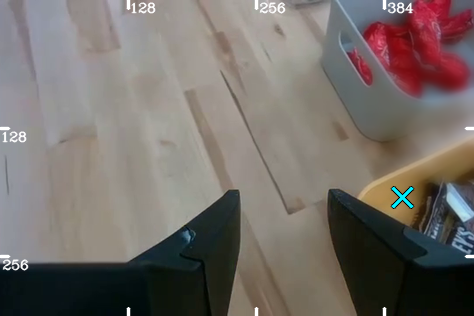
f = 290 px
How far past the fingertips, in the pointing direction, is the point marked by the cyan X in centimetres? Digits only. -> 12.4
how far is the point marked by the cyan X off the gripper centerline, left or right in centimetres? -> right: 11.0
